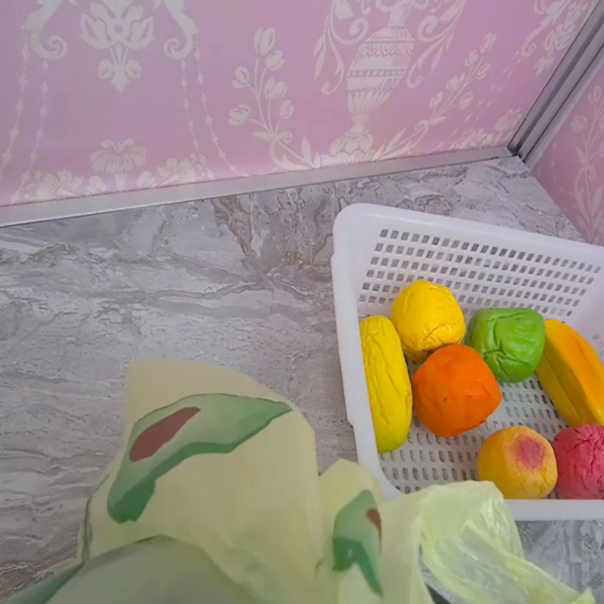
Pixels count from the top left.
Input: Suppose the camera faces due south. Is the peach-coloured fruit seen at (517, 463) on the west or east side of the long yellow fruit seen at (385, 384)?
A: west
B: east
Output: A
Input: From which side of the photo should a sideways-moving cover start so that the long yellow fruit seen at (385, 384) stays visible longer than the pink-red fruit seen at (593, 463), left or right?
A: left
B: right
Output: B
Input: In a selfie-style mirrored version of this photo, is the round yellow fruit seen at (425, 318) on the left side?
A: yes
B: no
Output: A
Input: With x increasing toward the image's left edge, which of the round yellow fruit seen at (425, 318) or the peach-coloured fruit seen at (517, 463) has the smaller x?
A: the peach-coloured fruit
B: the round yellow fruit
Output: A
